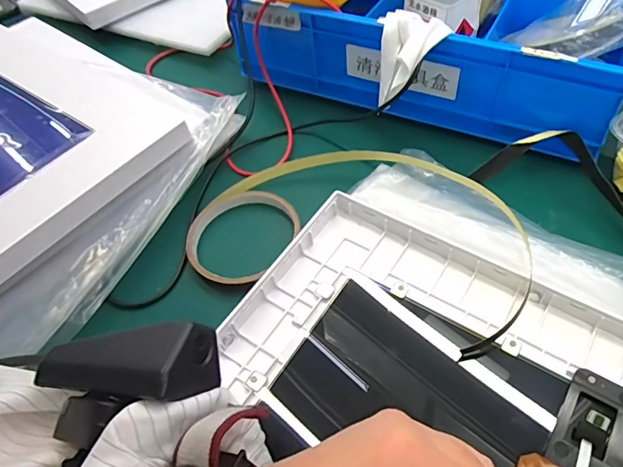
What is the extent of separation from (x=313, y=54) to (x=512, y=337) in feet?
0.964

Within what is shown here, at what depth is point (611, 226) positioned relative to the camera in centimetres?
33.4

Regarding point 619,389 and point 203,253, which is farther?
point 203,253

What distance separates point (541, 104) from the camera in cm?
35.1

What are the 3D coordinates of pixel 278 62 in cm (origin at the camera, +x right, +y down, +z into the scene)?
(-3.0, -16.1, 44.8)

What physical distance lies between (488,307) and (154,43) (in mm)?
475

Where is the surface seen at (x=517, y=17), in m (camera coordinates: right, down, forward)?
(0.213, -0.224, 0.465)

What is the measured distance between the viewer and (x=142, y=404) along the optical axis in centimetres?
17.6

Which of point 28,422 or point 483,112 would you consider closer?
point 28,422

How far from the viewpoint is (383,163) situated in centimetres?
38.0

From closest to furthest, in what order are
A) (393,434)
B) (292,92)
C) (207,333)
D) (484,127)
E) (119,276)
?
(393,434) < (207,333) < (119,276) < (484,127) < (292,92)

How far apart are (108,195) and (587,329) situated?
1.098 feet

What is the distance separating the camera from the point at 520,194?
35.6 cm

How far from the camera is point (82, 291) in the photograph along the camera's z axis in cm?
33.2

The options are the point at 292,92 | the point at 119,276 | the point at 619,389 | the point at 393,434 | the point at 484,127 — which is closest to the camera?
the point at 393,434

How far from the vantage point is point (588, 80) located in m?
0.319

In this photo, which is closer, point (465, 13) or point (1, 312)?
point (1, 312)

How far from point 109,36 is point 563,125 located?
495 mm

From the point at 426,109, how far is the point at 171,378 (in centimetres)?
30.2

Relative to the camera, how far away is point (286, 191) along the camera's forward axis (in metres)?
0.406

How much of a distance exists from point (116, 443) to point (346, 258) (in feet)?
0.628

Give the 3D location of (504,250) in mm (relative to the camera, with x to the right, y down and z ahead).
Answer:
(128, 11, 302)

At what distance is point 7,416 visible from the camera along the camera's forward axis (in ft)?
0.668
